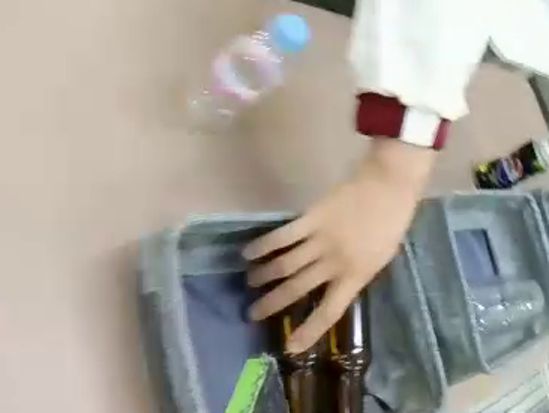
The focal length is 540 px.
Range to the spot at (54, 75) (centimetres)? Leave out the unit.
47.6

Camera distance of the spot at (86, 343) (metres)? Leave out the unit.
0.416

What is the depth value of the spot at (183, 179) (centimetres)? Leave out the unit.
52.7

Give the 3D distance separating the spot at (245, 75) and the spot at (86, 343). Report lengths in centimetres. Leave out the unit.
26.4

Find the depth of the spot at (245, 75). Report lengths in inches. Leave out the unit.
18.6

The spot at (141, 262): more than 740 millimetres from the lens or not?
No

